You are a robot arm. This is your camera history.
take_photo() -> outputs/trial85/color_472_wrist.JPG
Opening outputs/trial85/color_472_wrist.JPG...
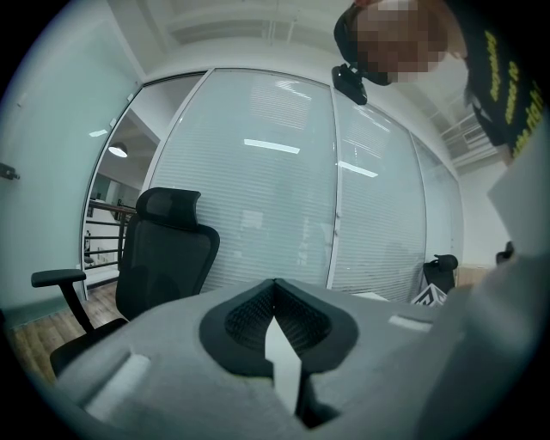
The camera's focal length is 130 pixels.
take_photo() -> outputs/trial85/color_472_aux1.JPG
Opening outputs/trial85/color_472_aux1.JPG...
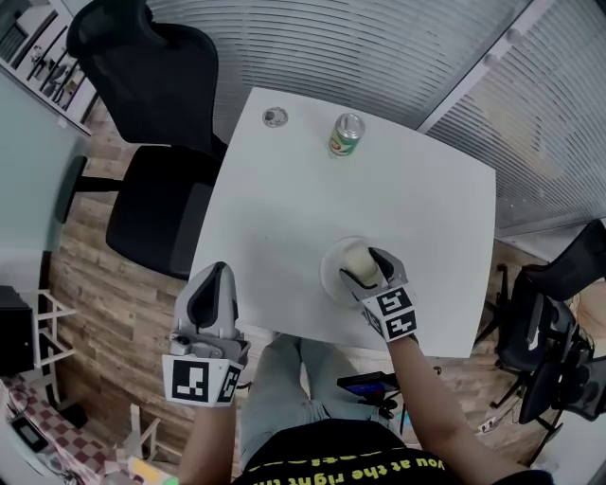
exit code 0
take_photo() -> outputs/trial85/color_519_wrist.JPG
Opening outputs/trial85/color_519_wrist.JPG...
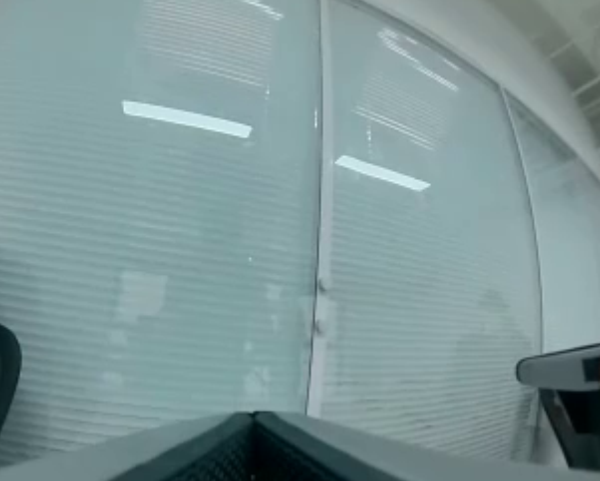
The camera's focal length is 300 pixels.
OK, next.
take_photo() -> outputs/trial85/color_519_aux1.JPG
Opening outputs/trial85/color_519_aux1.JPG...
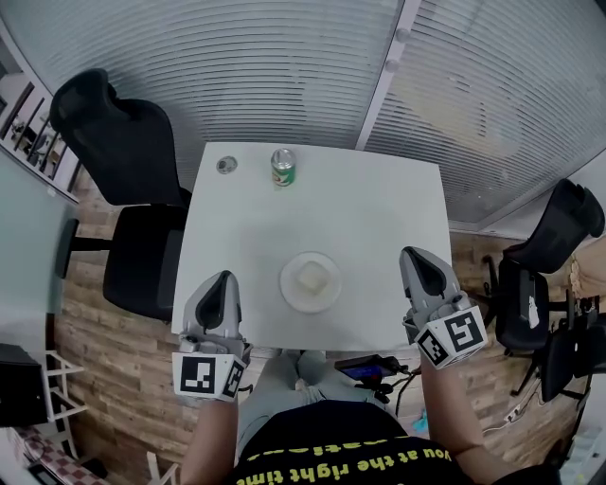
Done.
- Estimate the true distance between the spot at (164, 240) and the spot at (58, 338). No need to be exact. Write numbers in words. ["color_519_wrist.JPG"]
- Twelve inches
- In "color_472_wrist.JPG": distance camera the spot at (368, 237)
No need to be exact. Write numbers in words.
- Twenty-eight inches
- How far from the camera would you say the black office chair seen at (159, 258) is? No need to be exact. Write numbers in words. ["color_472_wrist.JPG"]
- Sixteen inches
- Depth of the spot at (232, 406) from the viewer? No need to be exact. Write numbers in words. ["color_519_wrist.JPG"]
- Twenty-two inches
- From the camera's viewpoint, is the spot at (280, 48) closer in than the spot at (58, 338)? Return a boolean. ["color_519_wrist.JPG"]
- False
